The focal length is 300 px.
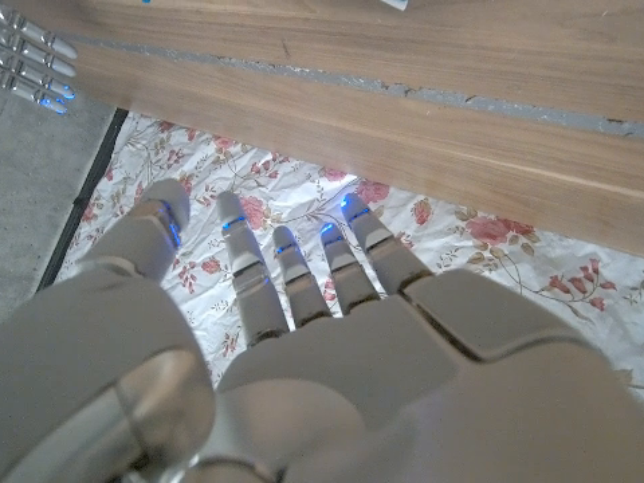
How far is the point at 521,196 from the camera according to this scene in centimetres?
42.4

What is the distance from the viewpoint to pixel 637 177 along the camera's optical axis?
12.16 inches

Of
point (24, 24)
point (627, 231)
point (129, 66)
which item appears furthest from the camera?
point (129, 66)

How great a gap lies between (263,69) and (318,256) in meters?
0.305

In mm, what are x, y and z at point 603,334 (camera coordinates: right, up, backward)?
(383, -118, -430)

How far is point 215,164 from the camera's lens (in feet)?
2.274

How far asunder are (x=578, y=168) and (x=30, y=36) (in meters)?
0.631

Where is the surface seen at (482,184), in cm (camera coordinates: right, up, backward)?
(22.2, 7.3, -43.3)

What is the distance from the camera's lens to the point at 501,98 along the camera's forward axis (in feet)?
0.920

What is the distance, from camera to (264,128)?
54.8 cm

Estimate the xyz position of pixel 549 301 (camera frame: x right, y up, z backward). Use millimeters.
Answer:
(327, -80, -450)

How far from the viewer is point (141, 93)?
62.6 cm

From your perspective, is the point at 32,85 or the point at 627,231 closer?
the point at 32,85

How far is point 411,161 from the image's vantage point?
452 millimetres

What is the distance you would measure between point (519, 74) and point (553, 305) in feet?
1.097

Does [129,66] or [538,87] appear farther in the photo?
[129,66]

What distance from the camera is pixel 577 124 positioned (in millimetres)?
275

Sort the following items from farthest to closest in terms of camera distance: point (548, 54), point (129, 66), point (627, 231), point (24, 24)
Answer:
point (129, 66), point (627, 231), point (24, 24), point (548, 54)

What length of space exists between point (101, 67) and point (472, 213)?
0.749 m

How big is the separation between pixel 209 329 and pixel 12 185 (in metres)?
0.648

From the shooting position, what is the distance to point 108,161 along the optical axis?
2.689 feet

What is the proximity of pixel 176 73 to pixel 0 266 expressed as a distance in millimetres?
734

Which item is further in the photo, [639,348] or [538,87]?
[639,348]
